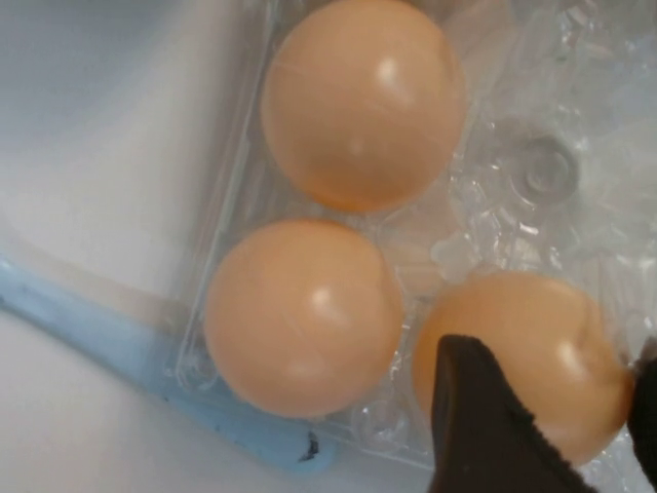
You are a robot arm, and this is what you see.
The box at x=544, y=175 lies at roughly 169 millimeters from the camera.
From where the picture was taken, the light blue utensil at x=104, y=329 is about 192 millimeters away.
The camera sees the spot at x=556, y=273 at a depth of 171 millimeters.
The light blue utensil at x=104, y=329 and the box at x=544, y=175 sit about 136 millimeters from each other.
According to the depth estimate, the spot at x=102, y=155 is 191 millimeters from the camera.
